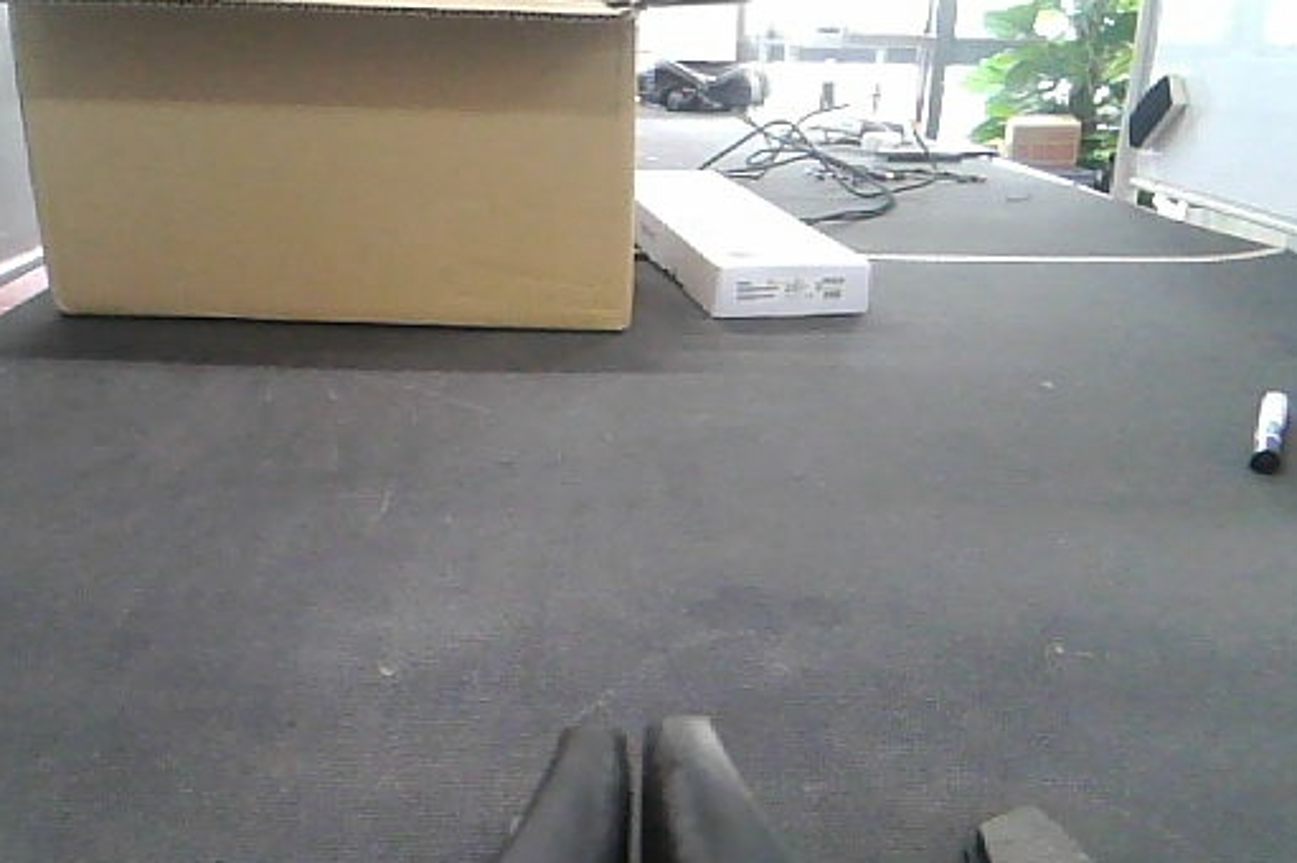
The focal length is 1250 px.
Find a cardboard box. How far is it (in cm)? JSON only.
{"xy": [252, 153], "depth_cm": 94.9}
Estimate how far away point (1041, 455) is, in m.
0.768
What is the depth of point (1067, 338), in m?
1.042
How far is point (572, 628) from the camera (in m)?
0.539
